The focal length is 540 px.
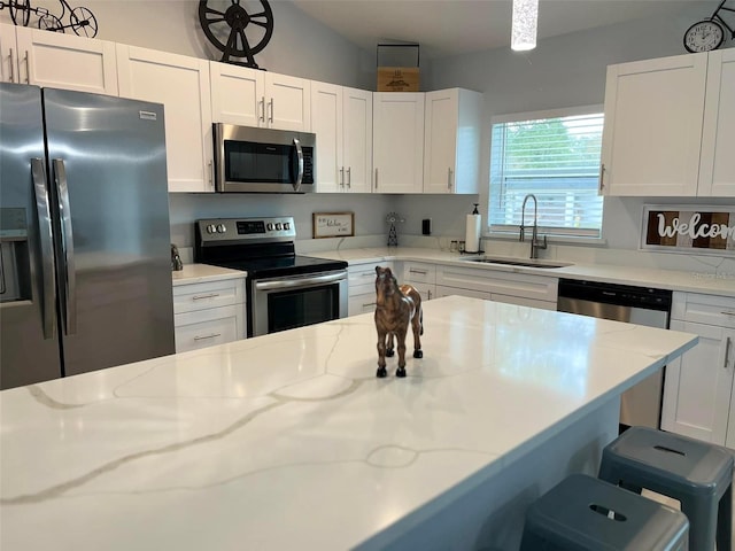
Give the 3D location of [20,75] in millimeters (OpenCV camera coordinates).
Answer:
(-1647, -950, 2539)

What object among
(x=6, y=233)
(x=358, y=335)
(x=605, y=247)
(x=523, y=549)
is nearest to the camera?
(x=523, y=549)

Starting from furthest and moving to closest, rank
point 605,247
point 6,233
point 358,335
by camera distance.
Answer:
1. point 605,247
2. point 6,233
3. point 358,335

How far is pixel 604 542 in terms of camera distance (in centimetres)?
120

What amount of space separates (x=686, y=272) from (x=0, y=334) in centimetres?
372

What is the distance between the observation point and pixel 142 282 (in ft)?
8.55

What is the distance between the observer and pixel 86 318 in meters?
2.40

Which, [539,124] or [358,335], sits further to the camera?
[539,124]

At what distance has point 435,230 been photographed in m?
4.82

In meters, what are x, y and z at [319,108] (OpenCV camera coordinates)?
(-0.35, -1.22, 3.91)

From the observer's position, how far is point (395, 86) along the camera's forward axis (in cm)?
438

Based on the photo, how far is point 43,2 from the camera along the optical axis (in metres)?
2.92

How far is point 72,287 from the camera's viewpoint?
2.32 metres

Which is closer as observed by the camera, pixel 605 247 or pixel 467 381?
pixel 467 381

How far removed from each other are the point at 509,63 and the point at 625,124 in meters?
1.28

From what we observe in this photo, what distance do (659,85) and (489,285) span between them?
1.58m

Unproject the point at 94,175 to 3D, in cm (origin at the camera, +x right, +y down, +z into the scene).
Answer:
(-121, -45, 238)

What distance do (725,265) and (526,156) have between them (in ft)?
5.22

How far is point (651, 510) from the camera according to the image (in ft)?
4.34

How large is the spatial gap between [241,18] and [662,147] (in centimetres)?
283

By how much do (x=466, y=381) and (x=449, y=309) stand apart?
0.86 metres

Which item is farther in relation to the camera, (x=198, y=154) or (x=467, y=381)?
(x=198, y=154)

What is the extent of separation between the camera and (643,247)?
3.63 metres
